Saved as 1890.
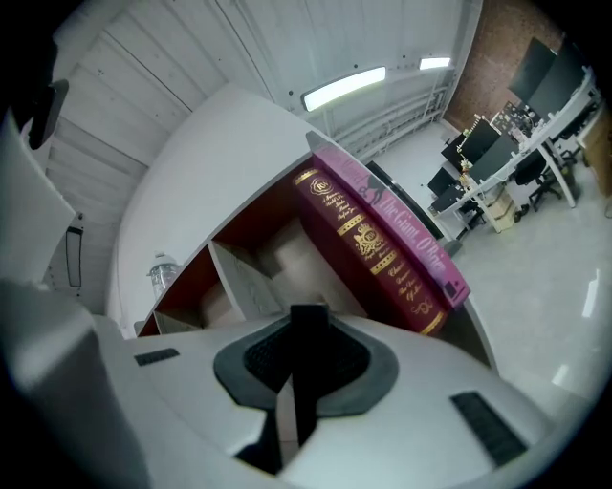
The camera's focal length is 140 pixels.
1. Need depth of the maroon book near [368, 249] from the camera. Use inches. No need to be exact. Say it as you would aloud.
Five inches
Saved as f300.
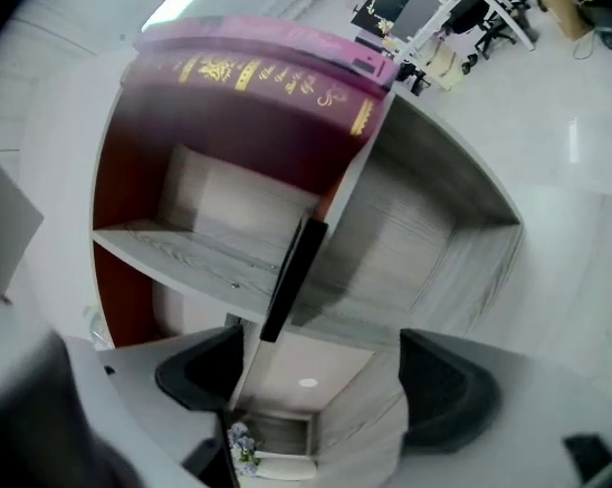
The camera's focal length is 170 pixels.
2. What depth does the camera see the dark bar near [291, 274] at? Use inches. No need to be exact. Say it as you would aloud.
Five inches
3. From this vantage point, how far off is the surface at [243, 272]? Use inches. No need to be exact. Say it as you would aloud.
Nine inches
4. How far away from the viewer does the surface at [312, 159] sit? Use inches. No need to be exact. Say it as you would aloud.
Six inches
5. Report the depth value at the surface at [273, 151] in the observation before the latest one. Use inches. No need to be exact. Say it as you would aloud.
Sixteen inches
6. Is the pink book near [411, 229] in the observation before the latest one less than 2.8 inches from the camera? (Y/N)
N
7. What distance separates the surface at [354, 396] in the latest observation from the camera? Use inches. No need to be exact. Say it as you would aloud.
Thirteen inches
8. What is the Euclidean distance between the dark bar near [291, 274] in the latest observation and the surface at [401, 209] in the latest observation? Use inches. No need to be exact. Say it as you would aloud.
Ten inches
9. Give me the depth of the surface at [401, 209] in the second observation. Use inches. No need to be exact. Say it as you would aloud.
Eleven inches
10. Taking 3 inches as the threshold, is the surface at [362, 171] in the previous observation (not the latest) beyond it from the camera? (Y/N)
Y
